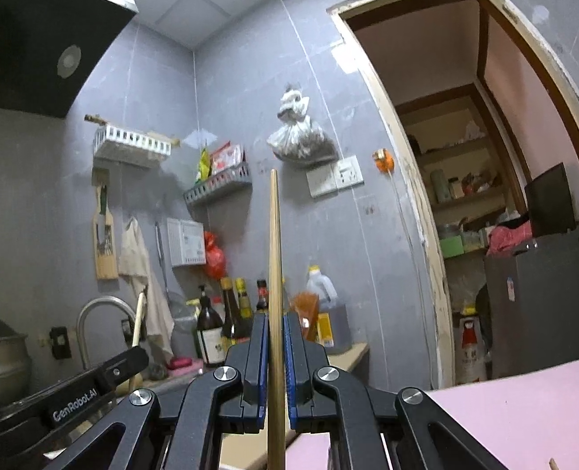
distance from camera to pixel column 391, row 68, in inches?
Estimated at 69 inches.
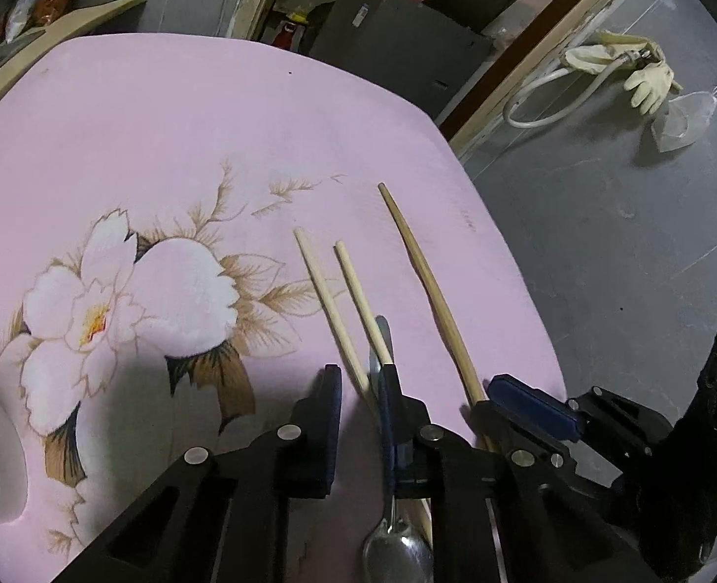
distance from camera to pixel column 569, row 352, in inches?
Estimated at 25 inches.
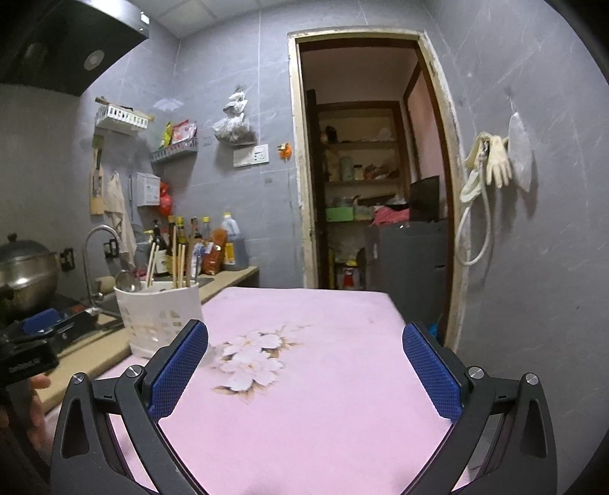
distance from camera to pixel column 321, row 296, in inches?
Estimated at 23 inches.
